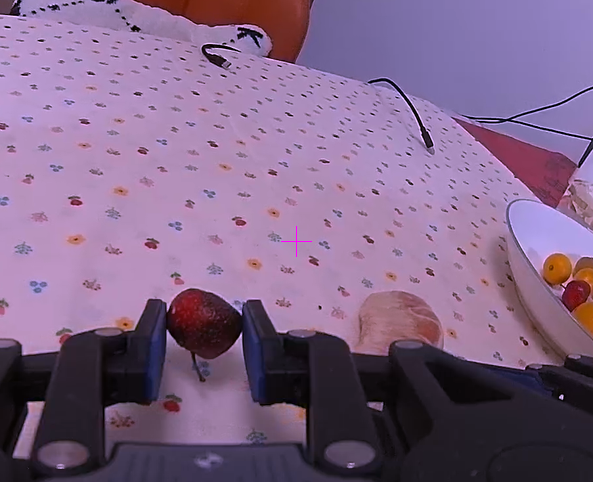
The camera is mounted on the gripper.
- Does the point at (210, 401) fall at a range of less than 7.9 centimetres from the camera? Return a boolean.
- false
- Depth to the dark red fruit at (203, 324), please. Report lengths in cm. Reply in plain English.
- Seen from the camera, the dark red fruit at (203, 324) lies at a depth of 15 centimetres.
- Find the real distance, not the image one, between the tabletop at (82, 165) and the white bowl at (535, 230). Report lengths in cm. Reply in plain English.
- From the tabletop at (82, 165) to the white bowl at (535, 230) it is 35 centimetres.
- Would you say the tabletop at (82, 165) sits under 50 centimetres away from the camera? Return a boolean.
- true
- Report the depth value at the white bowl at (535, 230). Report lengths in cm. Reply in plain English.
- Relative to the camera, the white bowl at (535, 230) sits at a depth of 38 centimetres.
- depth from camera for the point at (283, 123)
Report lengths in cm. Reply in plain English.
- Looking through the camera, the point at (283, 123) is about 41 centimetres away.
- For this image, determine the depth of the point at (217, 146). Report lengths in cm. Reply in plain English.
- The estimated depth of the point at (217, 146) from the camera is 33 centimetres.
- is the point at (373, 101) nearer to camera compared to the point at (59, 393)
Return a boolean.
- false
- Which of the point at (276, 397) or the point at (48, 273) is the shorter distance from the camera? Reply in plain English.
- Checking the point at (276, 397) against the point at (48, 273), the one with less depth is the point at (276, 397).
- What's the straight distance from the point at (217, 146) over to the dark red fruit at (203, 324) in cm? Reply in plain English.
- The segment joining the point at (217, 146) and the dark red fruit at (203, 324) has a length of 21 centimetres.
